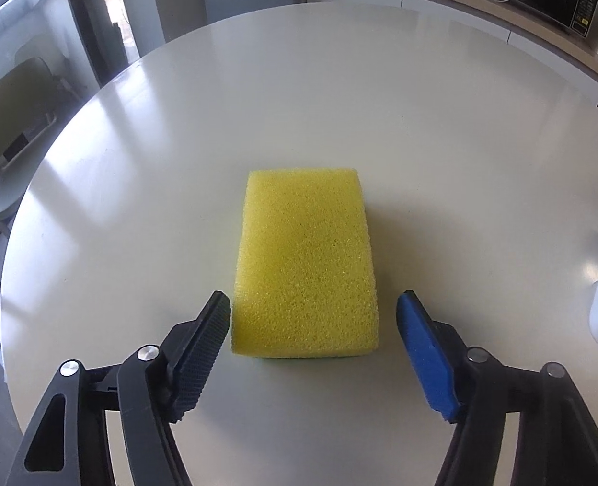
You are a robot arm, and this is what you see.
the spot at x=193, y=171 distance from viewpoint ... 181 mm
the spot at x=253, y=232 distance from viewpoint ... 119 mm
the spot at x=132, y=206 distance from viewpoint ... 170 mm
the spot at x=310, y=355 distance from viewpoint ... 99 mm
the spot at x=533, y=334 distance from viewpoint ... 113 mm
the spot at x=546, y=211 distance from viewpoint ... 150 mm
